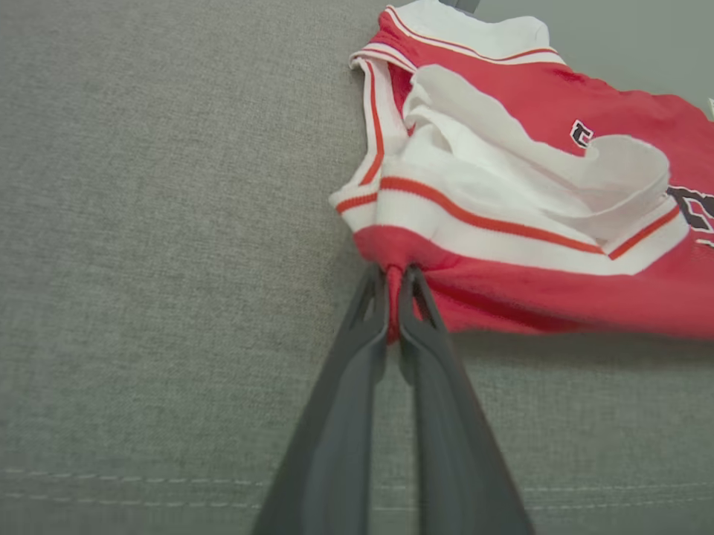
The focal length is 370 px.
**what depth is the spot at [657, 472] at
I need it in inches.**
5.7

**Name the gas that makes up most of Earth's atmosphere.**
nitrogen

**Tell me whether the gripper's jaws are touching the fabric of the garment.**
Yes, the tips of the jaws are pinching the garment's fabric.

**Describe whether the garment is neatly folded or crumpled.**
The garment is crumpled and bunched up.

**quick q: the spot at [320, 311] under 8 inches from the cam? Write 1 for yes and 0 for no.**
1

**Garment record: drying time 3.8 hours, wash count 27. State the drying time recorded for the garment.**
3.8 hours

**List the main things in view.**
gripper, red and white garment, grey fabric surface

